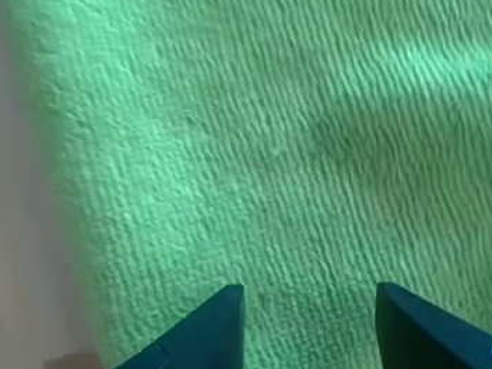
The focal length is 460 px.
Operator: Determine whether the towel at 327,132 is within 8 cm of the end-effector fingertips.
Robot: Yes
